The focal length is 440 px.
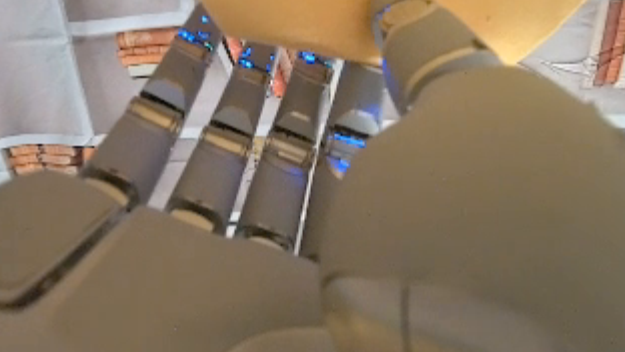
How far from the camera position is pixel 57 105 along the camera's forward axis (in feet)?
1.918

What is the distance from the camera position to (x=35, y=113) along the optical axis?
23.28 inches

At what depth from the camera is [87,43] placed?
1.783 feet

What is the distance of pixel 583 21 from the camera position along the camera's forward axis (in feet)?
1.778

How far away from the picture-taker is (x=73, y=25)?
1.751 ft

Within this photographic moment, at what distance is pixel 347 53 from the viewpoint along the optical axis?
0.447ft

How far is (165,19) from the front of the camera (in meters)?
0.531

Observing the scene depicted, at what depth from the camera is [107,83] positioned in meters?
0.569

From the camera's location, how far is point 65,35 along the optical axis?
21.21 inches
